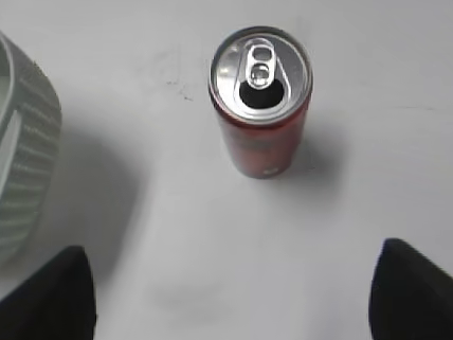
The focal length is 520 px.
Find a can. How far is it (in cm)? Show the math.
Location: (261, 70)
Opposite edges: (212, 102), (308, 102)
Span in pixels = 308 - 212 = 96 px
True span ≈ 5.1 cm
Depth = focal length * true span / span in pixels = 520 * 5.1 / 96 = 27.6 cm
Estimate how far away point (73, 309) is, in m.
0.106
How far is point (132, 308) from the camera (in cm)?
38.6
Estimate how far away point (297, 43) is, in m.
0.275
